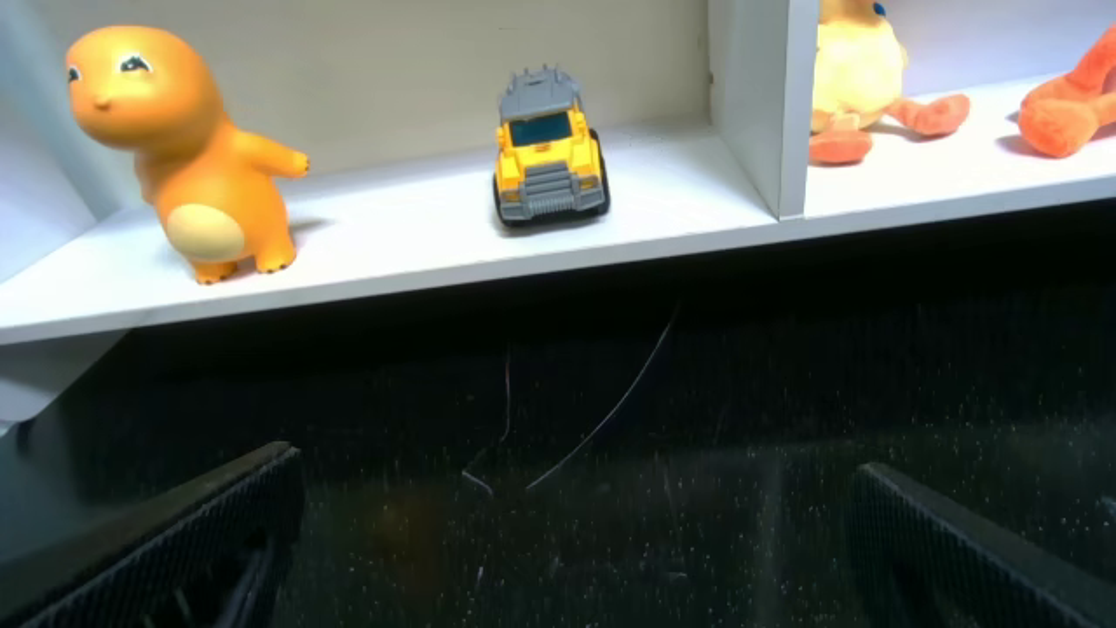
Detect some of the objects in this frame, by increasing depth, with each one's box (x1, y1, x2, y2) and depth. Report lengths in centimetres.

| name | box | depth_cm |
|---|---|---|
| orange dinosaur figurine | [66, 26, 309, 284] | 27.0 |
| orange plush toy | [1018, 26, 1116, 157] | 28.0 |
| yellow toy truck | [493, 66, 610, 227] | 29.3 |

